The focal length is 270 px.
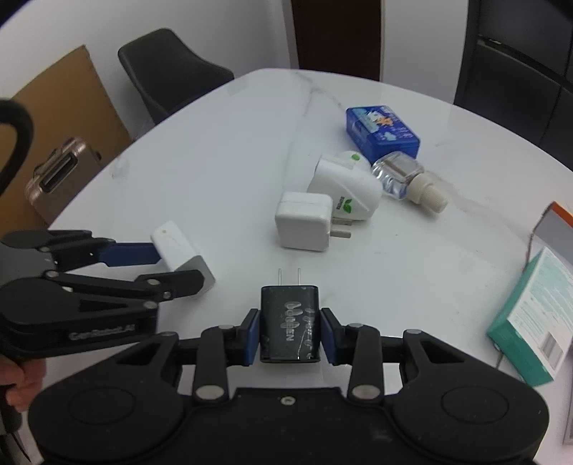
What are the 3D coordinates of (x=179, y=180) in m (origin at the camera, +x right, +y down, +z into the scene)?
(-0.127, -0.084, 0.288)

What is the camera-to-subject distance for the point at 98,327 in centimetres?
8.7

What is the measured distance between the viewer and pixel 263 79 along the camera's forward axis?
442 mm

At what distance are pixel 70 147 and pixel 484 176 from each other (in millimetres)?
1262

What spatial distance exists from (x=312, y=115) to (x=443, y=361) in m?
0.35

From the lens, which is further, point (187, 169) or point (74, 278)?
point (187, 169)

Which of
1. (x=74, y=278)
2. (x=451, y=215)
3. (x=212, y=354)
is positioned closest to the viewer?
(x=212, y=354)

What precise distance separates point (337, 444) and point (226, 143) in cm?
34.0

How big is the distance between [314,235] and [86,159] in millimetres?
1086

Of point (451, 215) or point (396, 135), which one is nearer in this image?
point (451, 215)

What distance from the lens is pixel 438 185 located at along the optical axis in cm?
24.2

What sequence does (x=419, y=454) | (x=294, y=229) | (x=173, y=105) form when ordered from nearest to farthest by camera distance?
(x=419, y=454)
(x=294, y=229)
(x=173, y=105)

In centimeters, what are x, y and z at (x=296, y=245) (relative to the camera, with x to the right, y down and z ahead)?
(0.6, -0.5, 20.9)

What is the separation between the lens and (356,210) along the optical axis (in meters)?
0.20

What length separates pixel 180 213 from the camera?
257 mm

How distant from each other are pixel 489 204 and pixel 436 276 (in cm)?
12.4

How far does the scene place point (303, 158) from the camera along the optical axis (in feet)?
0.93

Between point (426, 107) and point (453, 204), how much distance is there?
0.22 metres

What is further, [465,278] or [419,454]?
[465,278]

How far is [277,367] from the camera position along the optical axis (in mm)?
167

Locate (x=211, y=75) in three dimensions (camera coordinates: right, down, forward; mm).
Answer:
(-373, -856, 1055)

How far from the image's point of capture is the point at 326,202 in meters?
0.19

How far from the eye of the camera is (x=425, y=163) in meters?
0.26
